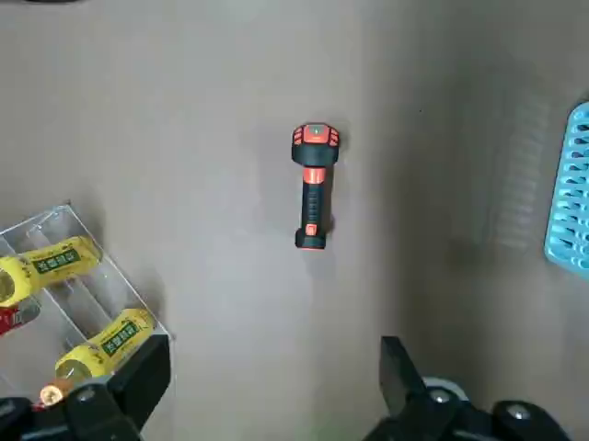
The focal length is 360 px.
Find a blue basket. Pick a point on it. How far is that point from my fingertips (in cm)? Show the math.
Where the fingertips would meet: at (277, 341), depth ≈ 15.6 cm
Blue basket: at (567, 234), depth ≈ 54.6 cm
Forward = object depth - fingertip depth = 54.6 - 15.6 = 39.0 cm
Right of the fingertips ≈ 42.7 cm
Down from the fingertips ≈ -3.7 cm
Distance = √(forward² + right² + down²) = √(39.0² + 42.7² + (-3.7)²) = 57.9 cm
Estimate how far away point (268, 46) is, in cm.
56.6
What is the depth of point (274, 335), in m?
0.641
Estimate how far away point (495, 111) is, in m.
0.562
